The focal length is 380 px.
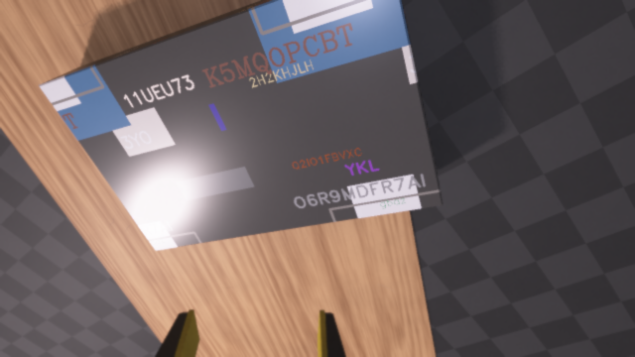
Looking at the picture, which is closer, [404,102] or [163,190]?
[404,102]

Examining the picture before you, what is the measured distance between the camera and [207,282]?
1.083ft

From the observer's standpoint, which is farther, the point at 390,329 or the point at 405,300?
the point at 390,329

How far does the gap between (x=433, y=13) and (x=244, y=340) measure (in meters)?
0.324

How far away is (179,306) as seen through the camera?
0.357 metres

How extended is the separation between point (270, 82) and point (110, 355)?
40.5 cm

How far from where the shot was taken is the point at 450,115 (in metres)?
0.217

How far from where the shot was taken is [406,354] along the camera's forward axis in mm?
341

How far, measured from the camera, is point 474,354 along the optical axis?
0.327 m

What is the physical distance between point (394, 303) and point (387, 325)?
2.9cm

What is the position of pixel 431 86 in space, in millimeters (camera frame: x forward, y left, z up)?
(210, -62, 50)

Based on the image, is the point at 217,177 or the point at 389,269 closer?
the point at 217,177

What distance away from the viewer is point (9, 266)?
368 mm

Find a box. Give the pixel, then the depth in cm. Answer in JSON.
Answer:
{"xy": [258, 121], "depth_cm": 19.8}

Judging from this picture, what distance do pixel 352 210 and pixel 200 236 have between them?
4.07 inches

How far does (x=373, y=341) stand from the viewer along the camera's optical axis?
0.338m

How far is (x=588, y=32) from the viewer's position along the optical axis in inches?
7.22

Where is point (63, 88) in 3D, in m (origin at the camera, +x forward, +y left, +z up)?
(0.206, 0.136, 0.048)
